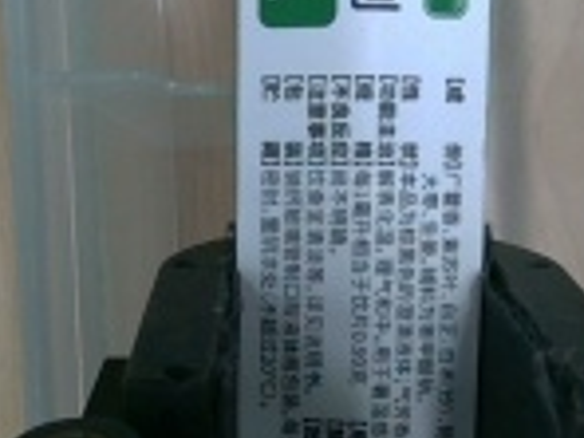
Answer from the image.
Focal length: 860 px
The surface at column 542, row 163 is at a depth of 0.198 metres.
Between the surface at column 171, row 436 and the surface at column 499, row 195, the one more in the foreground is the surface at column 171, row 436.
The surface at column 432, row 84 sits 0.092 metres from the camera.
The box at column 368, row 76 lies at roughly 0.092 metres from the camera.
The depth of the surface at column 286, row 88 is 0.092 metres.
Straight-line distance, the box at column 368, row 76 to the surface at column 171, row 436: 0.042 metres.
